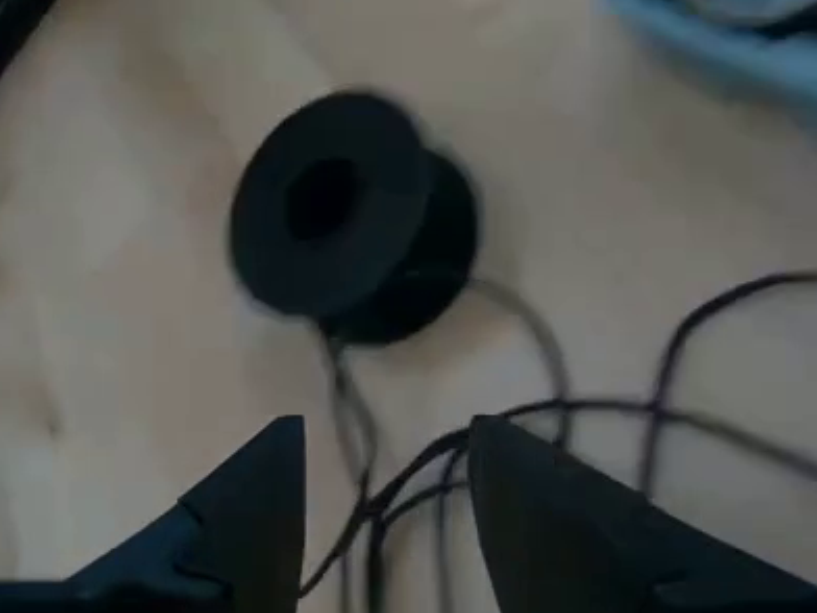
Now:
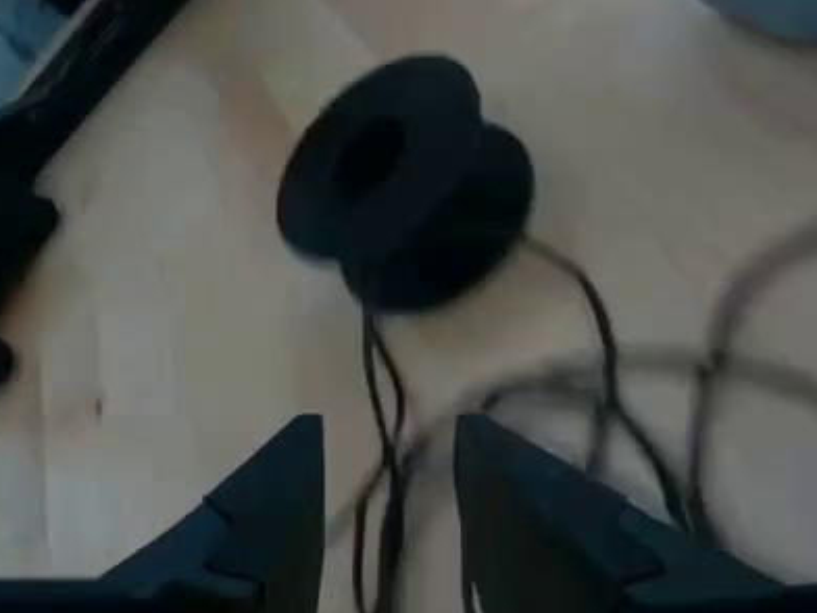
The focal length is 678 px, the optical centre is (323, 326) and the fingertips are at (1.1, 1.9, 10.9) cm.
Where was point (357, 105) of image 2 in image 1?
[300, 142]
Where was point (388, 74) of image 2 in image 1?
[332, 109]
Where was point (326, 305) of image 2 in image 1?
[283, 333]
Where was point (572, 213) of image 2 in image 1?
[519, 247]
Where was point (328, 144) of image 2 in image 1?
[274, 183]
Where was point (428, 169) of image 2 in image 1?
[384, 222]
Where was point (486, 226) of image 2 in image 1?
[441, 267]
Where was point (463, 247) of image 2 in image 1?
[420, 286]
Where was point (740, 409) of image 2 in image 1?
[680, 457]
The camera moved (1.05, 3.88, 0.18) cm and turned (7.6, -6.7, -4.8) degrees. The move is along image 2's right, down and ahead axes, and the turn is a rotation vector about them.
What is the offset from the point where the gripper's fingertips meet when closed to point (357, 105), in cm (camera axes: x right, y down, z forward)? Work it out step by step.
Same point in image 1: (300, 142)
Lens distortion: small
Without the rotation = (300, 142) rotated by (-7.6, 6.7, 4.8) degrees = (390, 237)
Parallax in y = 237 − 105 = 132 px
Pixels from centre = 237 − 326 = -89 px
Depth = (focal length × move down − pixels from centre × move ahead) / parallax = (678 × 3.88 − (-89) × 0.18) / 132 = (2630.64 − (-16.02)) / 132 = 2646.66 / 132 = 20.1 cm
Right of the camera = (x − centre x) × depth / focal length = (357 − 323) × 20.1 / 678 = 1.0 cm
Down from the camera = (y − centre y) × depth / focal length = (105 − 326) × 20.1 / 678 = -6.6 cm
Offset = (right, down, depth) − fingertips = (1.0, -6.6, 20.1) − (1.1, 1.9, 10.9) = (-0.1, -8.5, 9.2) cm
Would closing now pinch that exact spot? no
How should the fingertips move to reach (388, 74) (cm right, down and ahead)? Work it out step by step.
Same point in image 1: (332, 109)
Lens distortion: small
Without the rotation = (332, 109) rotated by (-7.6, 6.7, 4.8) degrees = (424, 208)
Parallax in y = 208 − 74 = 134 px
Pixels from centre = 208 − 326 = -118 px
Depth = (focal length × move down − pixels from centre × move ahead) / parallax = (678 × 3.88 − (-118) × 0.18) / 134 = (2630.64 − (-21.24)) / 134 = 2651.88 / 134 = 19.8 cm
Right of the camera = (x − centre x) × depth / focal length = (388 − 323) × 19.8 / 678 = 1.9 cm
Down from the camera = (y − centre y) × depth / focal length = (74 − 326) × 19.8 / 678 = -7.4 cm
Offset = (right, down, depth) − fingertips = (1.9, -7.4, 19.8) − (1.1, 1.9, 10.9) = (0.8, -9.3, 8.9) cm
Would closing now pinch that exact spot? no
